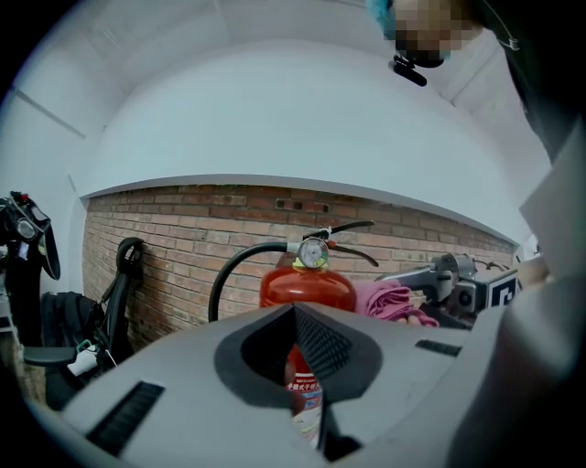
deeper of the pressure gauge at pixel x=312, y=251 and the spot at pixel x=233, y=332 - the pressure gauge at pixel x=312, y=251
range to the spot at pixel x=275, y=154 - 45.2 centimeters
distance from the pressure gauge at pixel x=312, y=251 to the spot at pixel x=287, y=107 - 65.9 centimeters
camera depth of the spot at pixel x=198, y=262 - 55.6 centimeters
the spot at pixel x=373, y=132 distance to camera - 46.2 centimeters
